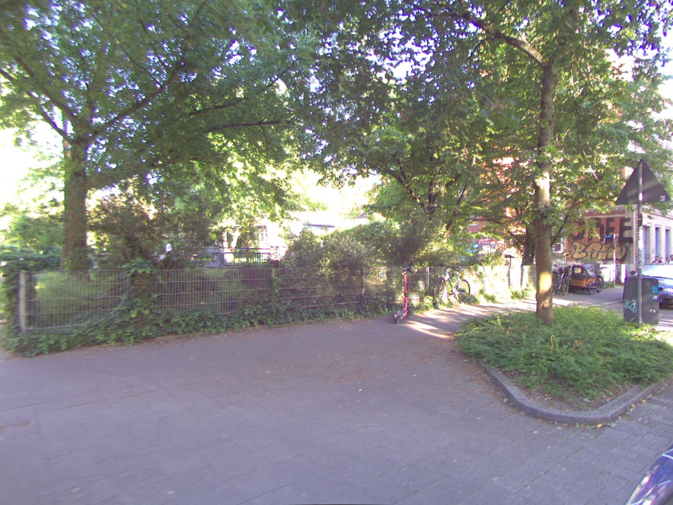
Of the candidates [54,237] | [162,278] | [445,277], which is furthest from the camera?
[445,277]

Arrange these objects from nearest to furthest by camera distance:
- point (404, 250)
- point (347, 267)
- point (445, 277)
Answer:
1. point (347, 267)
2. point (445, 277)
3. point (404, 250)

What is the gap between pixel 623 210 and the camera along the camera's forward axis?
75.8 feet

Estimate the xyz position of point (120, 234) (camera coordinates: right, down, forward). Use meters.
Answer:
(-3.58, -0.28, 6.97)

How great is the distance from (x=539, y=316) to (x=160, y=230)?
22.4 feet

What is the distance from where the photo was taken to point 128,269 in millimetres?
6824

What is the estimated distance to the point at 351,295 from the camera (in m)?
9.98

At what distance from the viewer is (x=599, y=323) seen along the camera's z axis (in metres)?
6.99

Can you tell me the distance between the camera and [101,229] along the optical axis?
23.3ft

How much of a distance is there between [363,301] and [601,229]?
66.8ft

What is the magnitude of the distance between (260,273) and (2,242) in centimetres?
2207

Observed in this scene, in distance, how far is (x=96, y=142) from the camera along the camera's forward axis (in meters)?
11.4

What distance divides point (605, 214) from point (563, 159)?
19.8 m

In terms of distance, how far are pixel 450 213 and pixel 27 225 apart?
13.0 meters

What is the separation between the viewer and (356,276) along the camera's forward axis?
10.1 meters

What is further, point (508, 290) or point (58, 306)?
point (508, 290)

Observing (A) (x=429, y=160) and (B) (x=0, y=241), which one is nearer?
(A) (x=429, y=160)

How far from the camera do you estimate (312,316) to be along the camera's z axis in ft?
30.0

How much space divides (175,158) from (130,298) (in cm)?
526

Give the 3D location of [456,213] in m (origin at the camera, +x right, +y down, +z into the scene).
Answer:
(4.45, -1.39, 15.43)

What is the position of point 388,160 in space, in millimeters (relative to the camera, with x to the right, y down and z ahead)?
(2120, -3541, 16740)

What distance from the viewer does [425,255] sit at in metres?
13.5

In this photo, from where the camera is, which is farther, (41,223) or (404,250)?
(404,250)
